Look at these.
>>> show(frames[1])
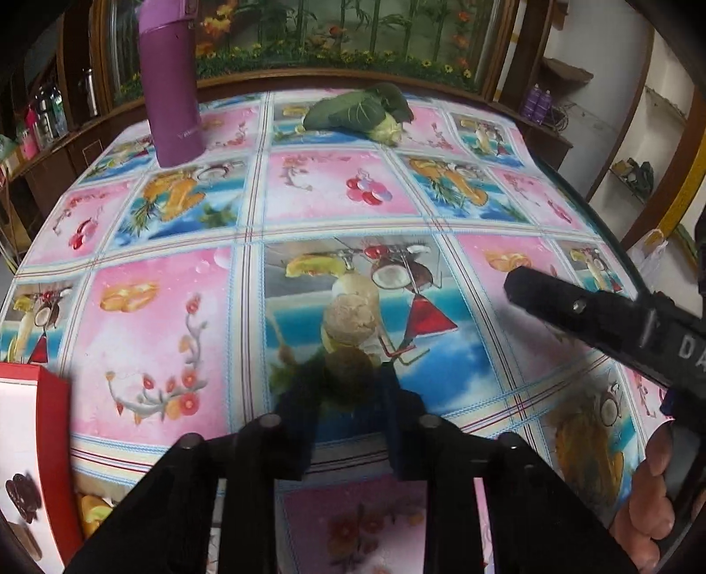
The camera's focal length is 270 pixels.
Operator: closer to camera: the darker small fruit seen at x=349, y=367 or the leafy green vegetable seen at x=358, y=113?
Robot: The darker small fruit.
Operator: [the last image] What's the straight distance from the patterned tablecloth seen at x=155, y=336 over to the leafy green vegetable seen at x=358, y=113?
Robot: 311 millimetres.
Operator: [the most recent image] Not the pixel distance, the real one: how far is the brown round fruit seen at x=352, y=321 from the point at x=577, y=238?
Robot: 328 millimetres.
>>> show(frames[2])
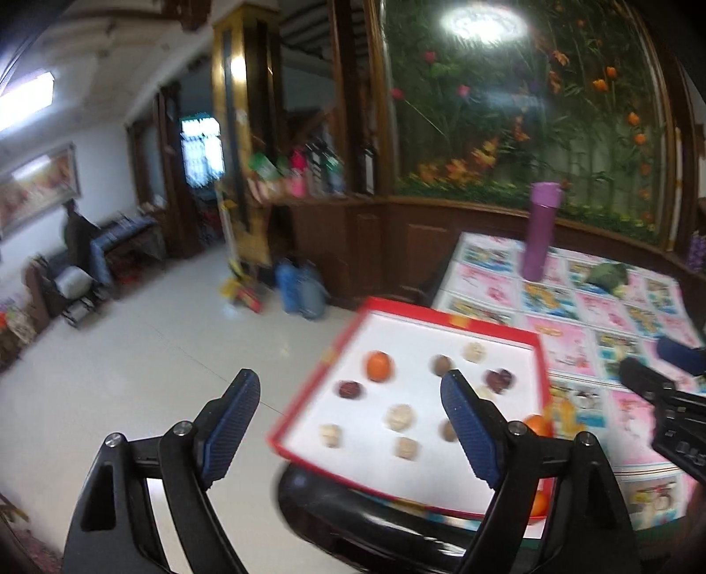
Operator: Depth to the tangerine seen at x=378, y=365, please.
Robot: 286 millimetres.
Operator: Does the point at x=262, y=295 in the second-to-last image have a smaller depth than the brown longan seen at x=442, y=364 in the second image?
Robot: Yes.
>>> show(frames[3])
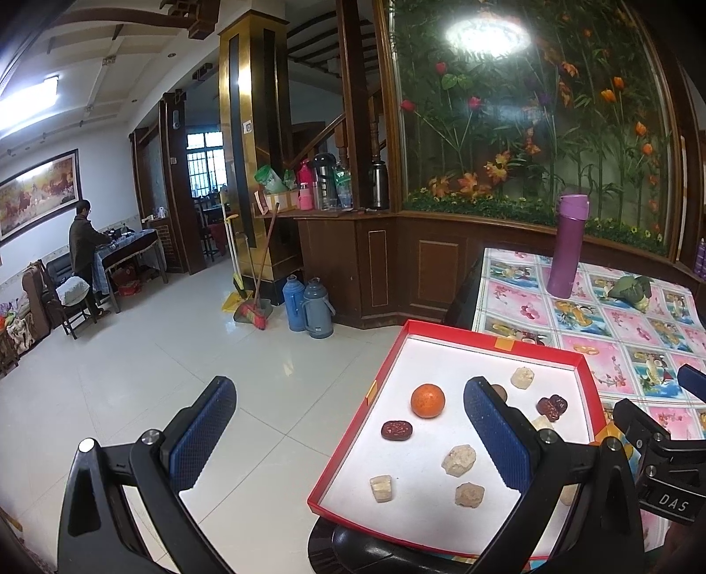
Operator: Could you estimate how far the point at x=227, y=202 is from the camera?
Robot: 2043 millimetres.
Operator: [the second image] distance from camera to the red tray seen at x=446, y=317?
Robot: 366 millimetres.
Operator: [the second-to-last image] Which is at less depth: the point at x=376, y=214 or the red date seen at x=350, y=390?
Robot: The red date seen at x=350, y=390.
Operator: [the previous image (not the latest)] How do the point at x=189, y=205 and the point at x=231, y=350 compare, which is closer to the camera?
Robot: The point at x=231, y=350.
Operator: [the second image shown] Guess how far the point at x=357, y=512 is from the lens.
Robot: 177 millimetres.
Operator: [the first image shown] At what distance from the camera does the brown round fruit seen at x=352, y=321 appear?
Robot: 130 millimetres.
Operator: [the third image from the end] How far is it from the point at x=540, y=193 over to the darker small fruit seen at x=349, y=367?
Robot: 382 millimetres.
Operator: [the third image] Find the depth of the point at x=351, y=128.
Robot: 1354 millimetres.
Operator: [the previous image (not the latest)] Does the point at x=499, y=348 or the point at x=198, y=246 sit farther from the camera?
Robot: The point at x=198, y=246.
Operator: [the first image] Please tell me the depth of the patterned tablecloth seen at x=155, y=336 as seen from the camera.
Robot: 126 millimetres.
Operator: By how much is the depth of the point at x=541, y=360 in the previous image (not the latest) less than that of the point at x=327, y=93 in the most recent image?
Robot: 3696 millimetres.
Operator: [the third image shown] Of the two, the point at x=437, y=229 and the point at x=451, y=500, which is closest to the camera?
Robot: The point at x=451, y=500.
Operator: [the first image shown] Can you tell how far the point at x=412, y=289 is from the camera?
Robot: 165 millimetres.
